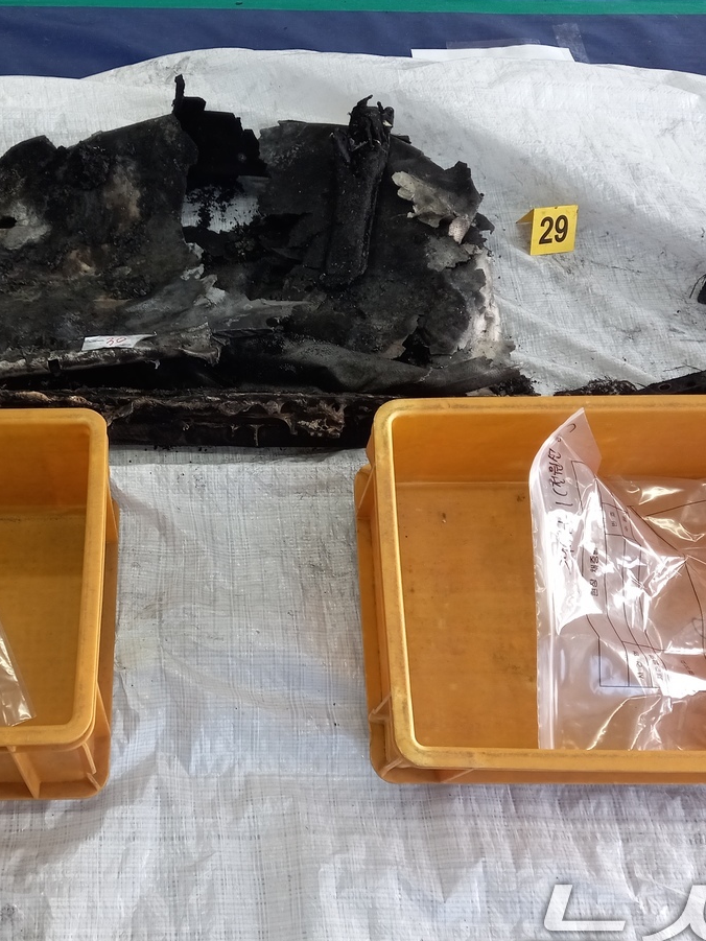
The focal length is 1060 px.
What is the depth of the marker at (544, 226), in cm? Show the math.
Edge pixels: (518, 222), (577, 222)
True size across the line of sight ≈ 8.4 cm
Apparent size = 577 - 518 = 59 px
Distance from the camera = focal length · true size / apparent size = 1060 · 8.4 / 59 = 150.9 cm
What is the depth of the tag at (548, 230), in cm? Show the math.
Edge pixels: (517, 222), (577, 222)
True size across the line of sight ≈ 8.5 cm
Apparent size = 577 - 517 = 60 px
Distance from the camera = focal length · true size / apparent size = 1060 · 8.5 / 60 = 150.2 cm
